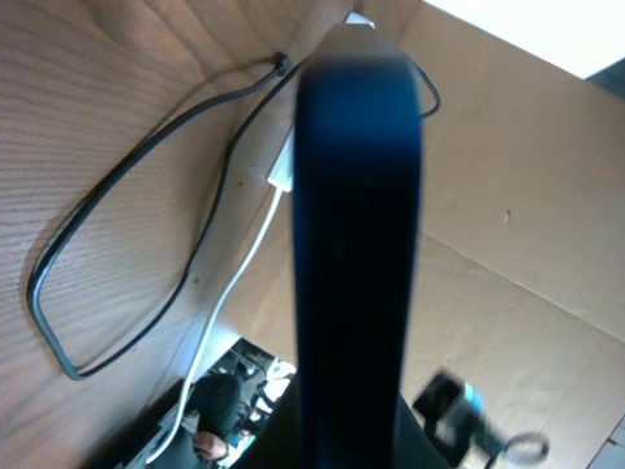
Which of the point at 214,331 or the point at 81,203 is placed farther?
the point at 214,331

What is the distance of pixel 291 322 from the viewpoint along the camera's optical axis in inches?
38.63

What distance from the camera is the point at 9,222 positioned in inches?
7.08

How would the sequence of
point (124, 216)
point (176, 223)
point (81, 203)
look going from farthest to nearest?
point (176, 223)
point (124, 216)
point (81, 203)

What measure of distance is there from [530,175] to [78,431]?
0.84 metres

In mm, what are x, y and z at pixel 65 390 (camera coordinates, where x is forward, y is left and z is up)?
(308, 172, -109)

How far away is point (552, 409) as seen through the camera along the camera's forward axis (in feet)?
2.80

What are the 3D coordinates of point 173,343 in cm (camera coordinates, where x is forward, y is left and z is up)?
(49.6, 15.7, -12.4)

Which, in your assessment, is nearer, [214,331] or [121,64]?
[121,64]

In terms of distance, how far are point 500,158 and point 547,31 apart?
0.24 metres

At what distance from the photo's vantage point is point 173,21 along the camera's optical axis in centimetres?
20.5

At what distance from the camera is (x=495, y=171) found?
846mm

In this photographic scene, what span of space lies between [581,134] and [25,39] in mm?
914

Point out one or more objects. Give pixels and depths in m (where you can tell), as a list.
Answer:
- phone (358, 223): 0.047 m
- white cord (235, 278)

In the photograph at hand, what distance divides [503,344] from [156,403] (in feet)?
2.23

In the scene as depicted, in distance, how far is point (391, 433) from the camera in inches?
2.32

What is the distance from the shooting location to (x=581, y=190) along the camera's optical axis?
2.639 ft

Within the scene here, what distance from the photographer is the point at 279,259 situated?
87.1 centimetres
